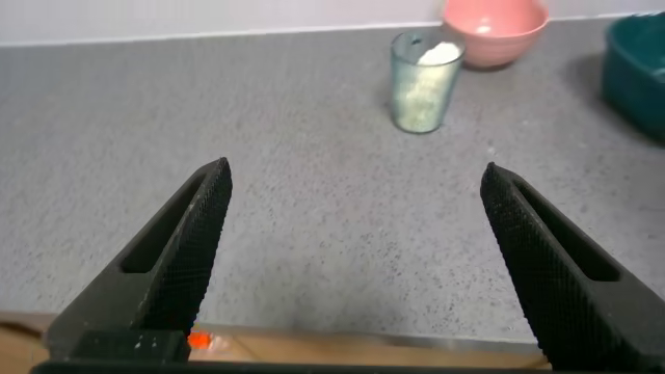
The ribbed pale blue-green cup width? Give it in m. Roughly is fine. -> Approximately 0.07 m.
